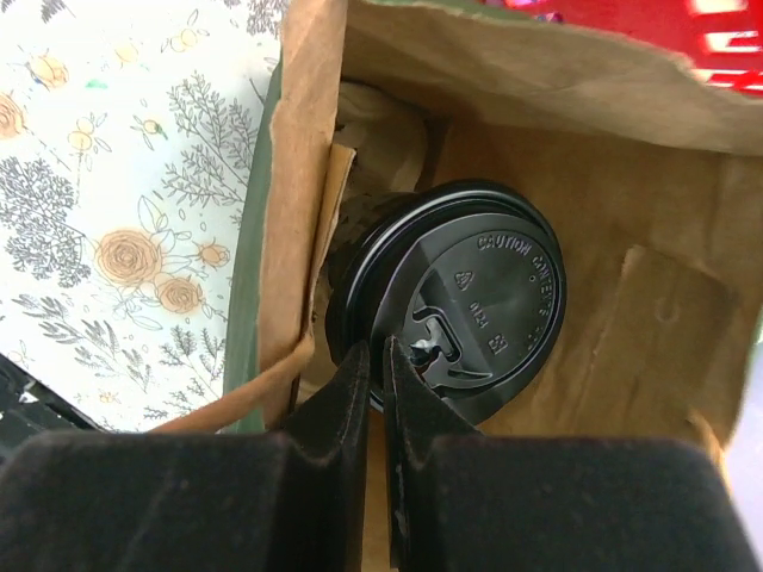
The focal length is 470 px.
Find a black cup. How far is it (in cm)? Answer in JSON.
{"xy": [454, 268], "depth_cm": 14.7}
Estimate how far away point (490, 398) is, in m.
0.165
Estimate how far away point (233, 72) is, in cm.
29.3
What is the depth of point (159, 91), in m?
0.285
